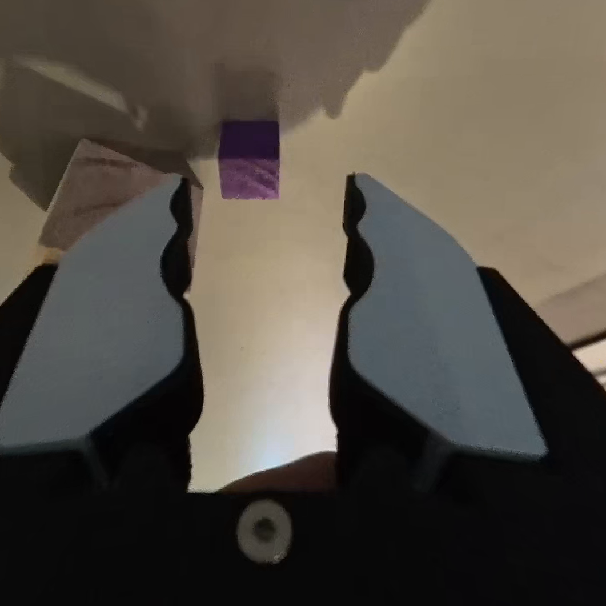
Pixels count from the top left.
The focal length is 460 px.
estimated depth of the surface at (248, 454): 515 millimetres
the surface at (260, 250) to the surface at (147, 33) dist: 113 millimetres
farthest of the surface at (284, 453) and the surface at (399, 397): the surface at (284, 453)
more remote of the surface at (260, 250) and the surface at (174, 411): the surface at (260, 250)
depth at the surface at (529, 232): 215 millimetres
